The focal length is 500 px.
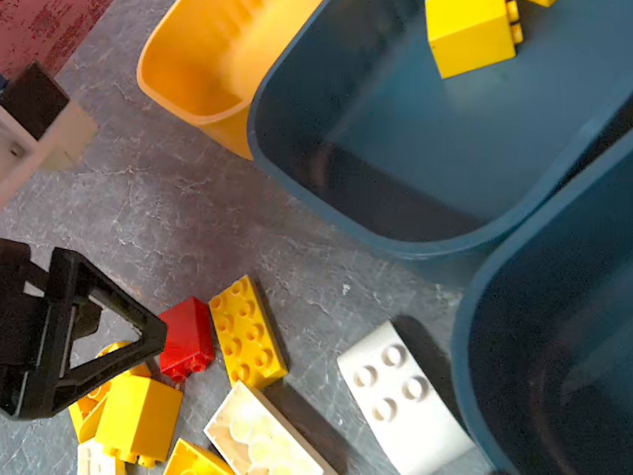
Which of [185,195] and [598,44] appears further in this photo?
[185,195]

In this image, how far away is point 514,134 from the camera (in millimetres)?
285

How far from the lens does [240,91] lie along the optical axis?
0.411 metres

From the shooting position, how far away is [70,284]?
0.666ft

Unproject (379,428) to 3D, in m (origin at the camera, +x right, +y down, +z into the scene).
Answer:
(0.024, 0.077, 0.233)

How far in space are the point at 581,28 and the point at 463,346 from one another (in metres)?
0.196

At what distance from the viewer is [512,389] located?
216 millimetres

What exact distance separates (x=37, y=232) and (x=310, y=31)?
0.346 metres

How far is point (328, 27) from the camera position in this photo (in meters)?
0.304

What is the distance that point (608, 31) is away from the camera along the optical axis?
0.287 m

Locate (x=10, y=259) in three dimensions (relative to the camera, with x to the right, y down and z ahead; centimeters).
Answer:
(-12.6, 0.9, 18.9)

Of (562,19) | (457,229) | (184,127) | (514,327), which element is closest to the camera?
(514,327)

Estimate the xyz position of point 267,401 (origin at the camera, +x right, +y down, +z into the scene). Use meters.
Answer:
(-0.028, 0.081, 0.271)

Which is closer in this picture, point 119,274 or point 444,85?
point 444,85

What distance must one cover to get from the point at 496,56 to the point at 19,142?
0.850 feet

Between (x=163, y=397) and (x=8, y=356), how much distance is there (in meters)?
0.120

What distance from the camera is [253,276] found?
325 millimetres

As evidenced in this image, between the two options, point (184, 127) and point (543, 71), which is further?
point (184, 127)

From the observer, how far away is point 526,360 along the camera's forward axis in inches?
8.90

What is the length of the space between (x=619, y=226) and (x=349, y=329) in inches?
4.99

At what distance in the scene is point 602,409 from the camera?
0.219 meters

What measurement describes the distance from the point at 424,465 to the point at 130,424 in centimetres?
15.8

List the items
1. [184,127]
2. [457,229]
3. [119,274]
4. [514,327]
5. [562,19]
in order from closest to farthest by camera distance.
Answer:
[514,327] < [457,229] < [562,19] < [119,274] < [184,127]
